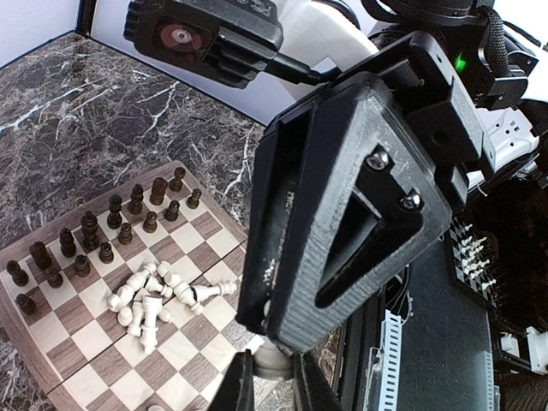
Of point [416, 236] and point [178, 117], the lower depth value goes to point [416, 236].
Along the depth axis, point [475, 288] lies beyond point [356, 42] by 479 millimetres.
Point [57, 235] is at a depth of 252 millimetres.
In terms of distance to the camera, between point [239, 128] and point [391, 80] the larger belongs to point [239, 128].
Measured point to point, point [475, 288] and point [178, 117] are 756 millimetres apart.
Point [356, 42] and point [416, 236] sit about 76 millimetres from each other.
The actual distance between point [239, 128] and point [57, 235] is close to 361 millimetres.
